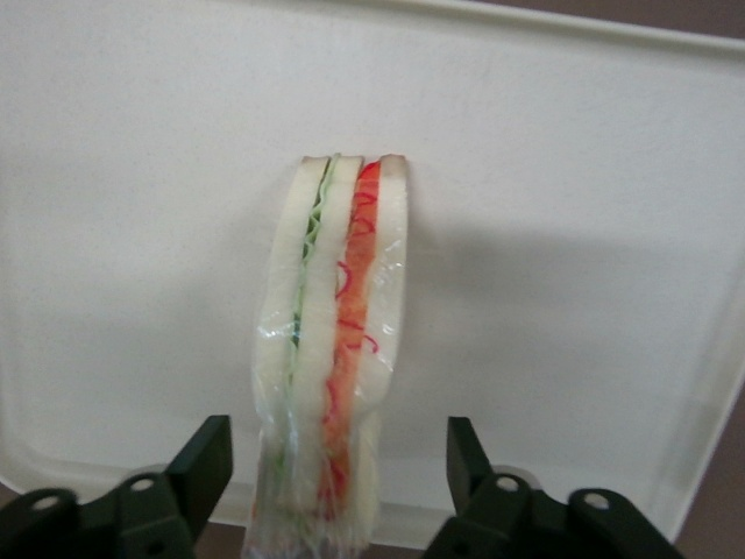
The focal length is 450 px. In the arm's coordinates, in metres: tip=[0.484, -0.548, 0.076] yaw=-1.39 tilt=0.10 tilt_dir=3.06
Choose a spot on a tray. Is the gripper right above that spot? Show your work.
Tray: pixel (573, 146)
Spot straight below the gripper: (342, 430)
Offset right in the picture ≈ 0.099 m
Offset up in the picture ≈ 0.100 m
Picture right, in the arm's axes = (cos(yaw), sin(yaw)) = (cos(-1.39), sin(-1.39)) = (0.180, -0.984)
Picture up, in the arm's axes = (-sin(yaw), cos(yaw)) = (0.984, 0.180)
Move = offset right · picture right + offset up · picture up = 0.099 · (0.180, -0.984) + 0.100 · (0.984, 0.180) = (0.116, -0.079) m
New position = tip + move = (0.484, -0.548) + (0.116, -0.079) = (0.600, -0.627) m
Length of the move = √(0.116² + (-0.079)²) = 0.140 m
Lined up (within 0.02 m)? 0.140 ≥ 0.02, so no
